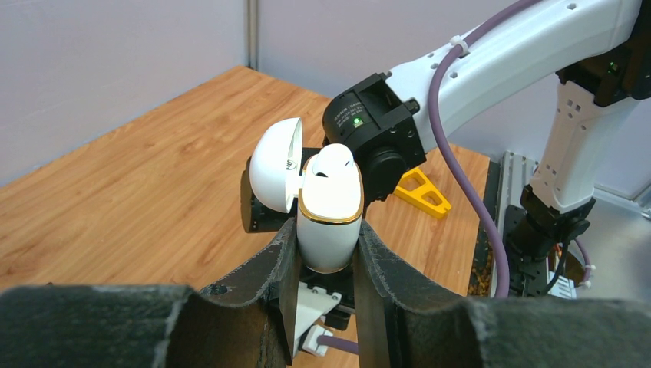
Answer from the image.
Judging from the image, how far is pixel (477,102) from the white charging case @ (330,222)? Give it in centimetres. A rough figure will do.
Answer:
21 centimetres.
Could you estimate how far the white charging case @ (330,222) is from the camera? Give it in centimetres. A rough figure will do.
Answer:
10 centimetres.
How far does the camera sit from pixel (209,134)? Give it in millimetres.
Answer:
678 millimetres.
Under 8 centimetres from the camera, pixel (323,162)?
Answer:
Nope.
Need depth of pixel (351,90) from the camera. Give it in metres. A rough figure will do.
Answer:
0.28 metres.
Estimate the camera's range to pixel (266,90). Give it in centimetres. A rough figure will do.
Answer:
85 centimetres.
